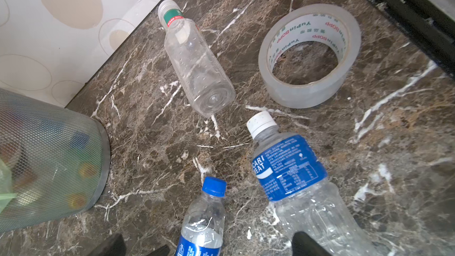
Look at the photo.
[request] Need to move the gripper away from the Pocari bottle seen at 292,175 — which way sideways should it go?
[reply] left
[request] Are the fingers to the left of the tape seen at 324,24? Answer yes or no.
[reply] yes
[request] Should the gripper move down or up in the image if it needs to back off from the tape seen at 324,24?
[reply] down
[request] On the screen, to get to the tape seen at 324,24, which vertical direction does the Pocari bottle seen at 292,175 need to take?
[reply] up
